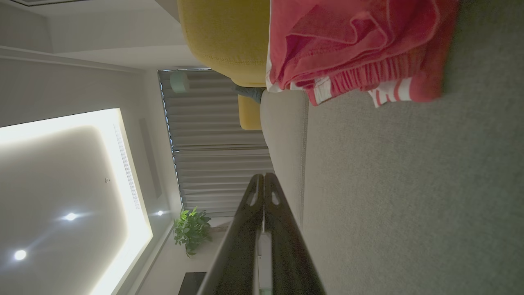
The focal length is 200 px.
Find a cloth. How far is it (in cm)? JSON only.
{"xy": [348, 45], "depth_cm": 12.1}
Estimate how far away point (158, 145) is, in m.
3.924
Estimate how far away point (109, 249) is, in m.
2.606
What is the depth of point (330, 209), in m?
0.286
